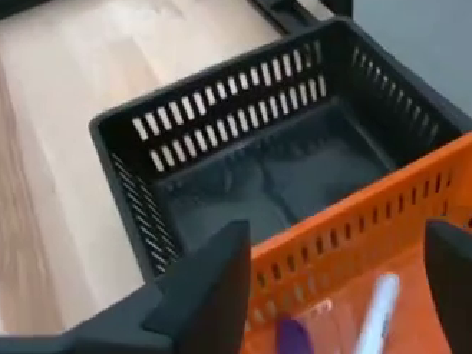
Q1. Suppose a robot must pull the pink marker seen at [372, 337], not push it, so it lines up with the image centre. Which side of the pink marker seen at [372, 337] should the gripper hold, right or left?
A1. Left.

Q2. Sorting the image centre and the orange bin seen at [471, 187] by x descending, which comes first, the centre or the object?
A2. The object.

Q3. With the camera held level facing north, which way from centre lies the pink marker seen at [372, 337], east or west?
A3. East.

